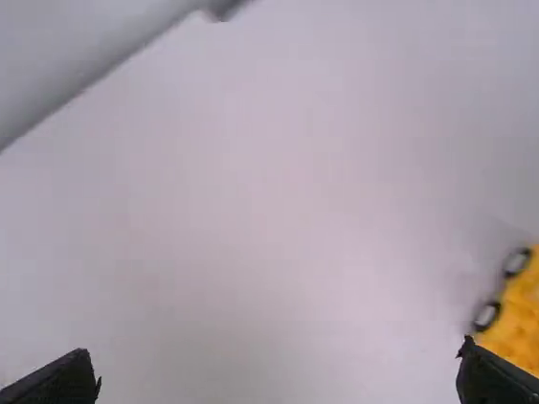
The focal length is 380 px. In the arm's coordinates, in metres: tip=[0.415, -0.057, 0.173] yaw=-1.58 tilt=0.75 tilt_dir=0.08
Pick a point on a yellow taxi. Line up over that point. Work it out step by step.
Yellow taxi: at (526, 325)
Spot straight below the gripper: (299, 350)
Offset right in the image ≈ 0.163 m
Offset up in the image ≈ 0.016 m
Image right, in the arm's axes = (cos(yaw), sin(yaw)) = (cos(-1.58), sin(-1.58)) = (-0.009, -1.000)
Image up, in the arm's axes = (-sin(yaw), cos(yaw)) = (1.000, -0.009)
Move = offset right * image right + offset up * image up = 0.163 * (-0.009, -1.000) + 0.016 * (1.000, -0.009) = (0.015, -0.163) m
Target = tip + move = (0.415, -0.057) + (0.015, -0.163) = (0.430, -0.220) m
Distance to move = sqrt(0.015^2 + (-0.163)^2) = 0.164 m
Already lined up (within 0.02 m)? 0.164 >= 0.02, so no
